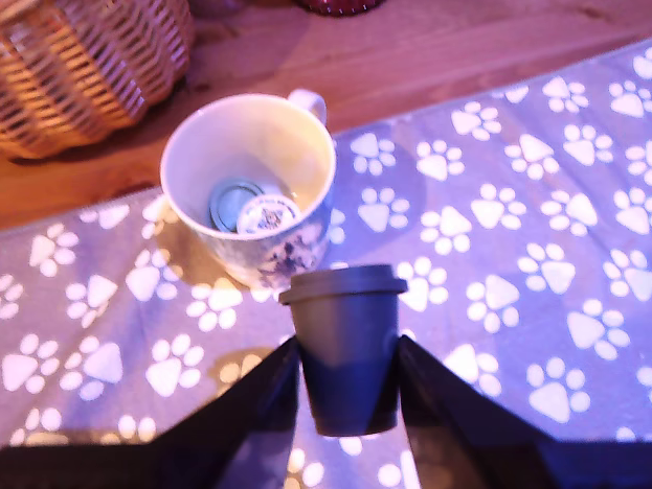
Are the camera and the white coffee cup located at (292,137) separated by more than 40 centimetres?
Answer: no
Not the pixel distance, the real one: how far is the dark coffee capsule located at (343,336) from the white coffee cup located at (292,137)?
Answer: It comes to 16.1 centimetres.
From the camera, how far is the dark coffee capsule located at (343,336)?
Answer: I'd estimate 11.2 centimetres.
